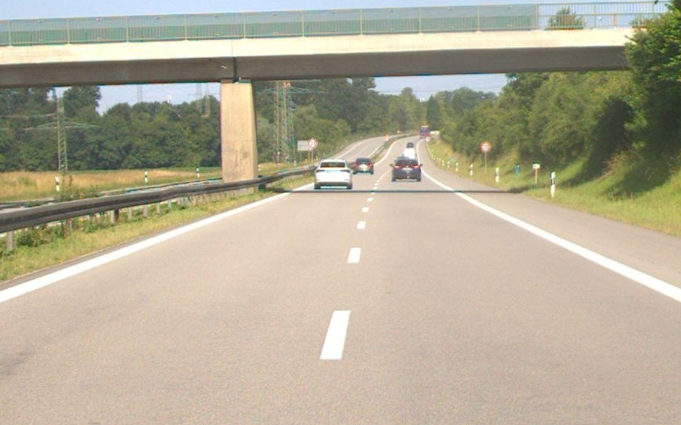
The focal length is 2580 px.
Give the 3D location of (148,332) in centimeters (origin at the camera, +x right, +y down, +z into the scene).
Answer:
(-160, 100, 2179)

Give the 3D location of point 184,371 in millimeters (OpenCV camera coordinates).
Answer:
(-1081, 1092, 17971)

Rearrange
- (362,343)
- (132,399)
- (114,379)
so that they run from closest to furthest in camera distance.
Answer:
(132,399) → (114,379) → (362,343)

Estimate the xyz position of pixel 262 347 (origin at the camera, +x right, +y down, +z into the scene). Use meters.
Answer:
(-0.60, 1.03, 19.86)

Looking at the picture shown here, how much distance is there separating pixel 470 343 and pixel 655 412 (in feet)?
17.5

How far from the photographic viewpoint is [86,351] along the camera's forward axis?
64.7ft

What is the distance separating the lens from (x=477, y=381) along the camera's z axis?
17.1m

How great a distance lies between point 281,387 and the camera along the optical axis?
16.7m

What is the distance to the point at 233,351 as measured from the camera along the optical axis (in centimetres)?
1971

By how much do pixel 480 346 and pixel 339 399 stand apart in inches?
166

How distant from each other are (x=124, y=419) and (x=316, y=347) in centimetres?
527

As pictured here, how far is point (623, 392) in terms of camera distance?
52.9ft

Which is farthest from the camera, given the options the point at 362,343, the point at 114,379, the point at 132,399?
the point at 362,343

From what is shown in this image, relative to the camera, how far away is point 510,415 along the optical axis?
1499cm

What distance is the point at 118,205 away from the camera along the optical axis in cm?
4971

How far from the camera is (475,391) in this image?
1638cm

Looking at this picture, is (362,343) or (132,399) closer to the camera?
(132,399)

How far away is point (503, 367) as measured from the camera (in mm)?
18324

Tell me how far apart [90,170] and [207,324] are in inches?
1038

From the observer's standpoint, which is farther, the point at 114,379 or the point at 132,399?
the point at 114,379

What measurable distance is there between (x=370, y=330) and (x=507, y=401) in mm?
6181

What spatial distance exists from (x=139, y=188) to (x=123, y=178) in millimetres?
4331
